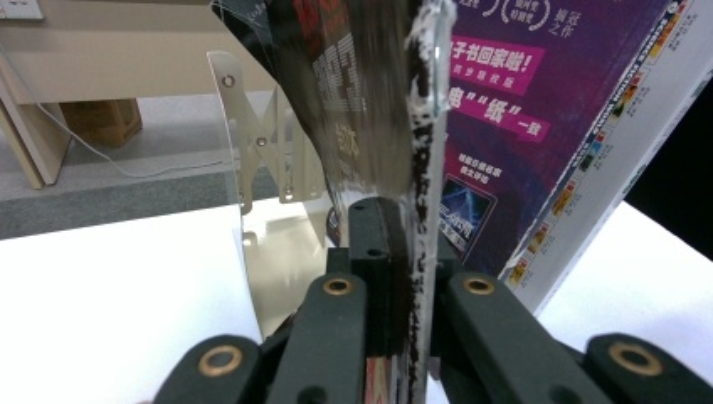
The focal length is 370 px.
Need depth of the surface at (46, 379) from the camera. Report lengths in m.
0.238
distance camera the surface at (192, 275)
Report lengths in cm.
31.8
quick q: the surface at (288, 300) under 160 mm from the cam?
No.
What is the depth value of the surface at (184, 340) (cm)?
27.0
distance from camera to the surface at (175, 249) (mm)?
339
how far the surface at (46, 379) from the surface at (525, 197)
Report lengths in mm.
319
